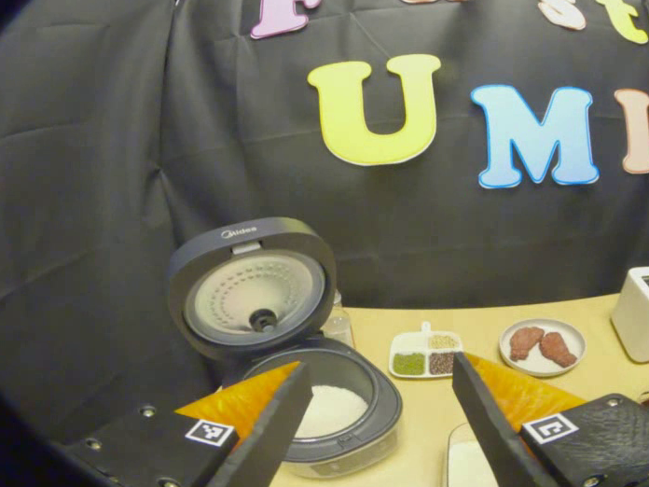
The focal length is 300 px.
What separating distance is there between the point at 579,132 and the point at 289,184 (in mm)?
915

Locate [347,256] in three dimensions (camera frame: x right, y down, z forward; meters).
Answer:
(0.070, 0.045, 0.921)

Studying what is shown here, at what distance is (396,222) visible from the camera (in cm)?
84.1

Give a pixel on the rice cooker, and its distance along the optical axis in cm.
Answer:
(341, 438), 31.1 cm

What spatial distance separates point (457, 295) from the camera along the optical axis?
864mm

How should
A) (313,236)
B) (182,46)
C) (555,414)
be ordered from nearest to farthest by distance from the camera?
(555,414) → (313,236) → (182,46)

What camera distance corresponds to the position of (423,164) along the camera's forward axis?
763 mm

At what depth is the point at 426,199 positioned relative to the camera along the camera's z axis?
0.793m

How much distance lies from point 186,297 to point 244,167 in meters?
0.663

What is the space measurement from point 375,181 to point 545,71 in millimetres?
661

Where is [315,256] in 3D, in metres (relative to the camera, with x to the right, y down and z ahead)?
(-0.013, 0.020, 0.418)

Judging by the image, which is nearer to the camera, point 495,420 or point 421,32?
point 495,420

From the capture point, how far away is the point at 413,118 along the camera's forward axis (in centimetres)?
71.6

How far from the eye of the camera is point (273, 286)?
0.449 meters

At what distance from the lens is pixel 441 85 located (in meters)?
0.669

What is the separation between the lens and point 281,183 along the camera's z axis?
0.900 metres

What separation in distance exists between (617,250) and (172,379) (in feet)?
5.440

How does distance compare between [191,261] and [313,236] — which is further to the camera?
[313,236]
